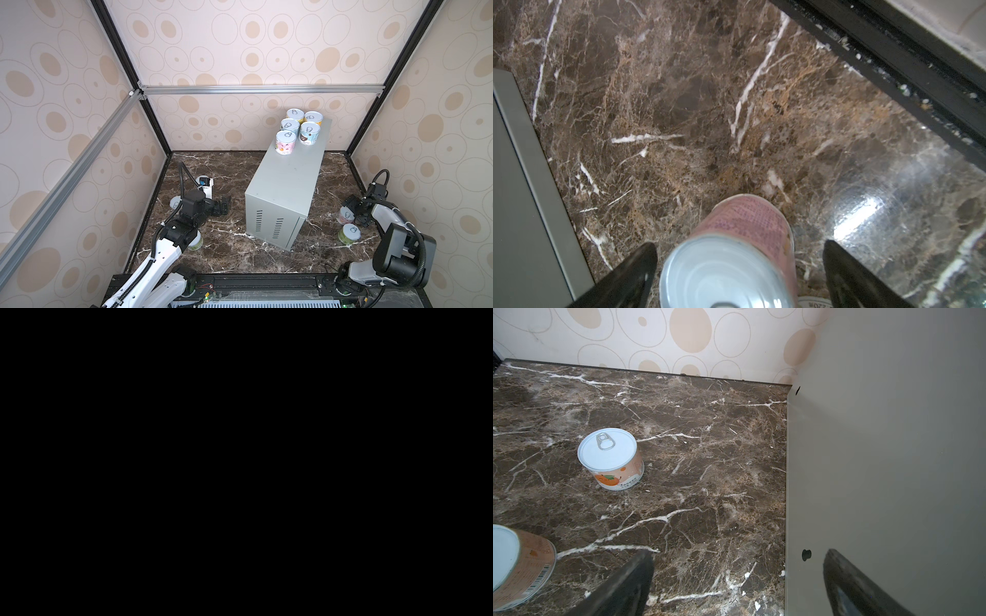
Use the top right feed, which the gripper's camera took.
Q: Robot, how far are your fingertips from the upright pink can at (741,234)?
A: 1.5 centimetres
